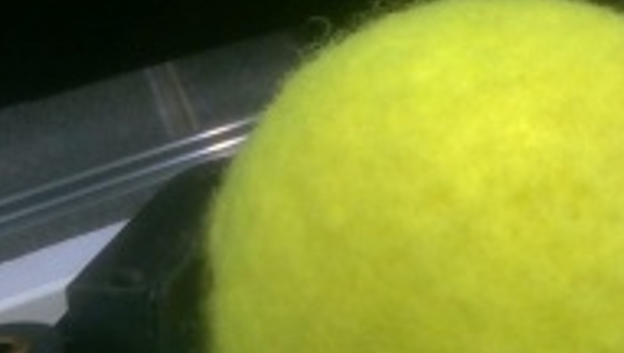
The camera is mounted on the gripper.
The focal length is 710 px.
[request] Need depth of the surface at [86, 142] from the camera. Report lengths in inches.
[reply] 51.6
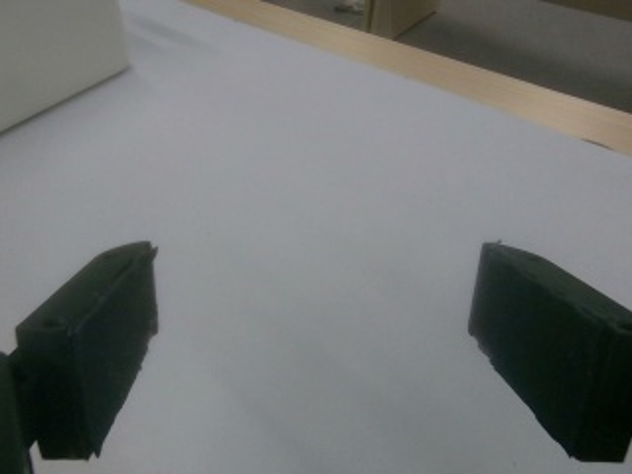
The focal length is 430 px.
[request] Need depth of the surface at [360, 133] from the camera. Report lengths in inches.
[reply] 12.7
